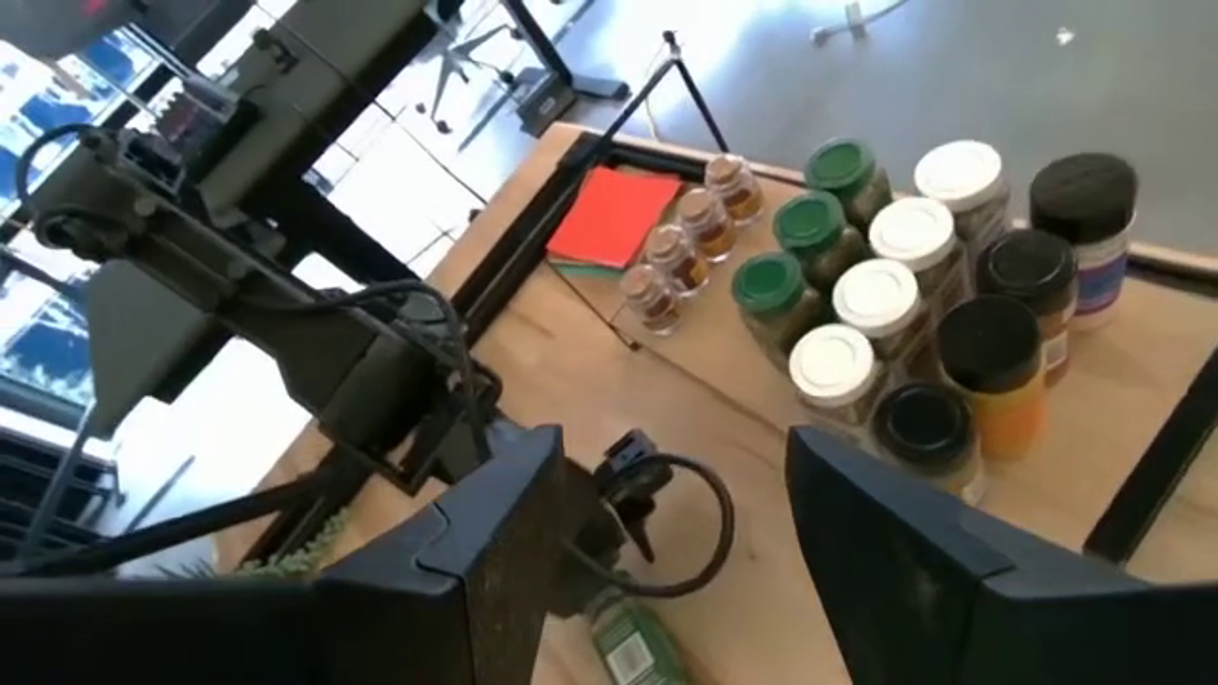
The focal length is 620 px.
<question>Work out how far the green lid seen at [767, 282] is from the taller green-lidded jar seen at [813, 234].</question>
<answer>4.1 cm</answer>
